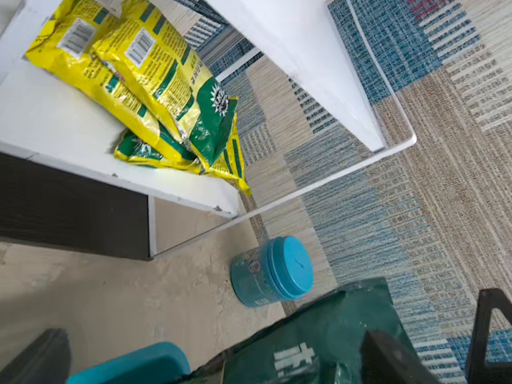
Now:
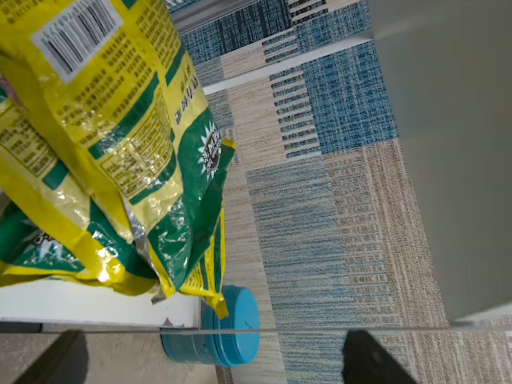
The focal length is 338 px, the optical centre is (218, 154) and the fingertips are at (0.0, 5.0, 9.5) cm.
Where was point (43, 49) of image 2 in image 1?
[128, 56]
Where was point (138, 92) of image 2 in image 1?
[168, 68]
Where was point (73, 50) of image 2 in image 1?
[139, 55]
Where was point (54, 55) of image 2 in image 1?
[132, 58]
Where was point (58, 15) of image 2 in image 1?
[131, 43]
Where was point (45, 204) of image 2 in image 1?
[140, 124]
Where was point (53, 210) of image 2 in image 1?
[143, 127]
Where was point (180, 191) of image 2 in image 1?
[198, 113]
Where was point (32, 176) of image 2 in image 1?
[132, 112]
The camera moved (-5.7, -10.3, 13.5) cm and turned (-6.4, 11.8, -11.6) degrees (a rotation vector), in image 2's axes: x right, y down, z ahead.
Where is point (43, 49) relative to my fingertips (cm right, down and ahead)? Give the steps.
In image 1: (128, 56)
Lens distortion: small, but non-square pixels can throw off triangulation
Depth ≈ 10.8 cm
Right of the camera ≈ -5.6 cm
Down from the camera ≈ -3.1 cm
From the fingertips = (right, down, depth) - fingertips = (-5.6, -3.1, 10.8) - (0.0, 5.0, 9.5) = (-5.6, -8.1, 1.3) cm
Between the fingers? no
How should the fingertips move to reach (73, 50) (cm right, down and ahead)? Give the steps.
In image 1: (139, 55)
Lens distortion: small, but non-square pixels can throw off triangulation
Depth ≈ 11.6 cm
Right of the camera ≈ -5.0 cm
Down from the camera ≈ -3.3 cm
From the fingertips = (right, down, depth) - fingertips = (-5.0, -3.3, 11.6) - (0.0, 5.0, 9.5) = (-5.0, -8.3, 2.1) cm
Between the fingers? no
